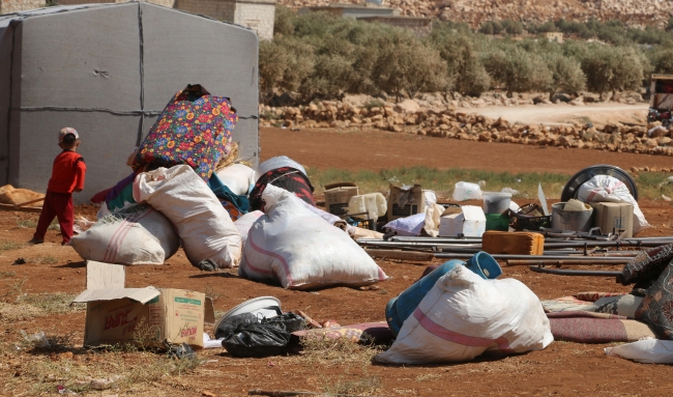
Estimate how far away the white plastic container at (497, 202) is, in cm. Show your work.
Opposite edges: (483, 200), (511, 200)
True size ≈ 29.3 cm
Size in the image = 511 − 483 = 28 px
Focal length ≈ 1870 px
Distance from the camera = focal length × true size / size in the image = 1870 × 29.3 / 28 = 1956.8 cm
